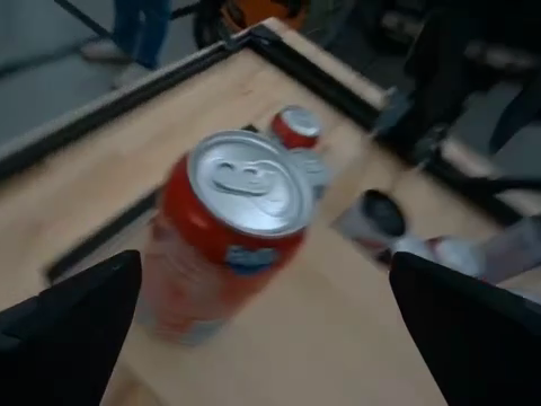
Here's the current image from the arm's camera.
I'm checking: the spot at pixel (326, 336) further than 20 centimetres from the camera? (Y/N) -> Y
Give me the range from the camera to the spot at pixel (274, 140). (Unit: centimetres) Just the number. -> 44.8
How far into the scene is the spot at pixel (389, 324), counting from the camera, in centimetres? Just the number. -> 29.6
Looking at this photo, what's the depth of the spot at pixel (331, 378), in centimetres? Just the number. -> 24.8
